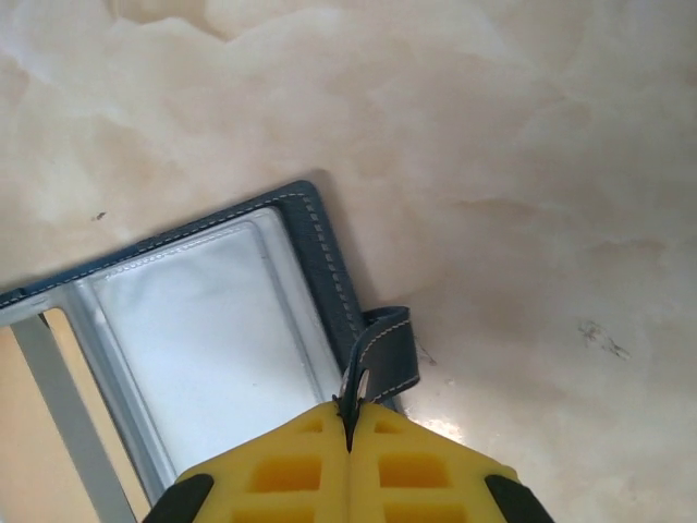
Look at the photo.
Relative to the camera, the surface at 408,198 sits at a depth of 12.3 centimeters.
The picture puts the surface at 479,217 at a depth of 12.1 centimeters.
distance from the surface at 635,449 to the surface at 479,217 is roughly 8.4 centimeters
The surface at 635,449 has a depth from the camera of 12.6 centimeters.
